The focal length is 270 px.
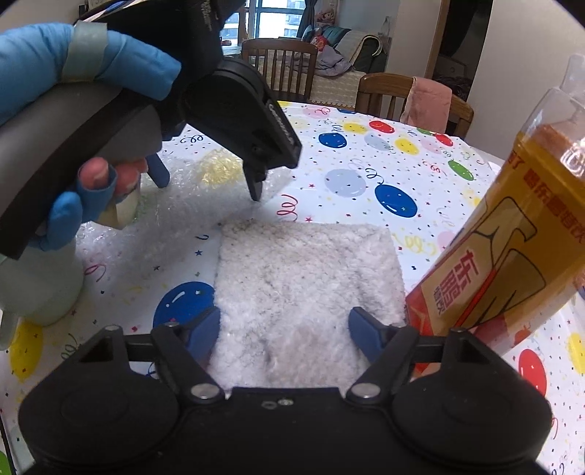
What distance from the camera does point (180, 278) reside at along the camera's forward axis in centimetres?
18.2

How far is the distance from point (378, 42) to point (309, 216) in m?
1.814

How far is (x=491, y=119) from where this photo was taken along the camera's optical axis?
622 millimetres

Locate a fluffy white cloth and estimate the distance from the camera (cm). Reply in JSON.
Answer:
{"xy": [307, 278], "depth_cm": 18.1}

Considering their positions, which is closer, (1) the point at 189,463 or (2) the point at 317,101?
(1) the point at 189,463

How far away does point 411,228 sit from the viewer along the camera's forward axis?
237mm

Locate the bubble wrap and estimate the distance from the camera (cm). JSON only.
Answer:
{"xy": [205, 205], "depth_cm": 23.3}

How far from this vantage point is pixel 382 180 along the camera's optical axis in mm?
286

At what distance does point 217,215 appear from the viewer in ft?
0.740

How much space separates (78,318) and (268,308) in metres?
0.137

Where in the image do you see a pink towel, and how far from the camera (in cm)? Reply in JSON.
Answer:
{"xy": [426, 101], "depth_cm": 71.7}

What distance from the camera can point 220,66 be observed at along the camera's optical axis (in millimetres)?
117

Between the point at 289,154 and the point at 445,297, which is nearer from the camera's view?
the point at 445,297

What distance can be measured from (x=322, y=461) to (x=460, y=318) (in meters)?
0.103

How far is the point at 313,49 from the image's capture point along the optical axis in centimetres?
123.7

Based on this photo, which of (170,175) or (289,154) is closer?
(289,154)

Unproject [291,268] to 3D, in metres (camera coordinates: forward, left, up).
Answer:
(0.186, -0.003, -0.012)

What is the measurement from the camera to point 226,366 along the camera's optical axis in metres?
0.139

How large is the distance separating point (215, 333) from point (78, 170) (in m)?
0.105

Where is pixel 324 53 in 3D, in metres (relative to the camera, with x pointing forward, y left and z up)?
(1.424, -0.246, 1.284)

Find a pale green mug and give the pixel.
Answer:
(40, 285)
